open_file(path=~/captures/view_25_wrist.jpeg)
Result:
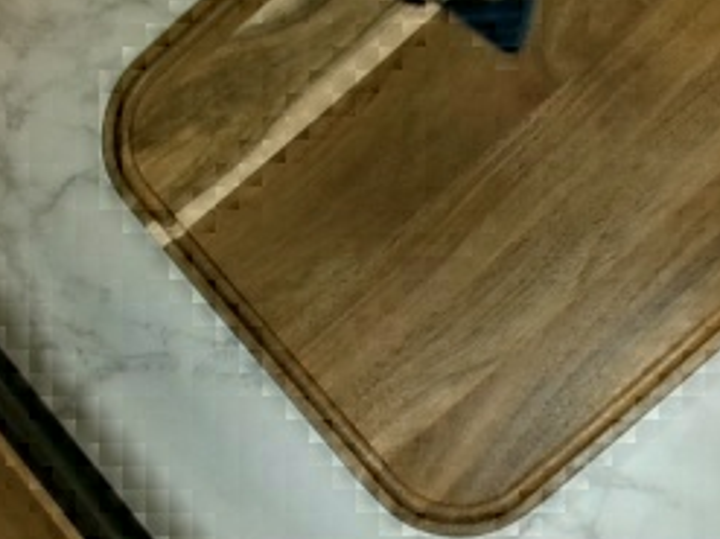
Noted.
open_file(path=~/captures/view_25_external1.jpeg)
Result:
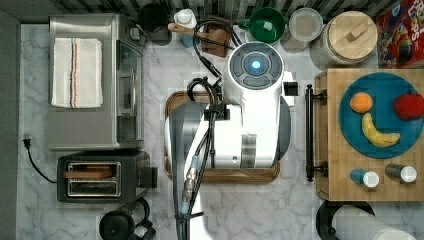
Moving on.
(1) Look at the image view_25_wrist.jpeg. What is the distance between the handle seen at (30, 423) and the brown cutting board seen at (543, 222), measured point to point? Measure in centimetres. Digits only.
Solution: 25.0
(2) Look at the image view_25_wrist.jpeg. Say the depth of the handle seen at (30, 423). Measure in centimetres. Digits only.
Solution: 40.2
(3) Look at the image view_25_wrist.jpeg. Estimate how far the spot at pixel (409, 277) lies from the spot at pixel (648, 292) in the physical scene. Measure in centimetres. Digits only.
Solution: 12.0
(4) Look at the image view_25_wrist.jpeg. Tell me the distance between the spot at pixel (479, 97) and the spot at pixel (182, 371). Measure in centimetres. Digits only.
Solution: 21.1
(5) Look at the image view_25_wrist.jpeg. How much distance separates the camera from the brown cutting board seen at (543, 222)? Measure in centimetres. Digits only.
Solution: 44.6
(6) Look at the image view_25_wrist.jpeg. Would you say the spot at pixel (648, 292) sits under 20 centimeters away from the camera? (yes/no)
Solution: no
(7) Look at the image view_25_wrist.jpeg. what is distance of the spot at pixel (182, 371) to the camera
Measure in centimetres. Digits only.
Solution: 48.8
